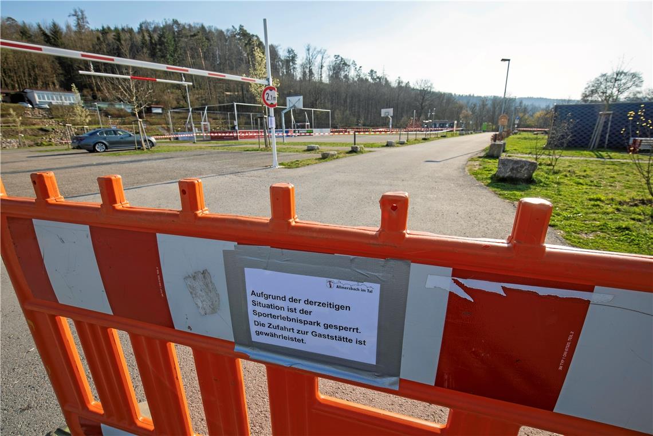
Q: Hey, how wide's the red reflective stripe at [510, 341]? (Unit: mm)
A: 277 millimetres.
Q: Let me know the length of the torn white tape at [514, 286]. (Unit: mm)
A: 357 millimetres.
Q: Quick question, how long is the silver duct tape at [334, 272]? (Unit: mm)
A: 391 millimetres.
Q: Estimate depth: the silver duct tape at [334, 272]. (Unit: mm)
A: 725 millimetres.
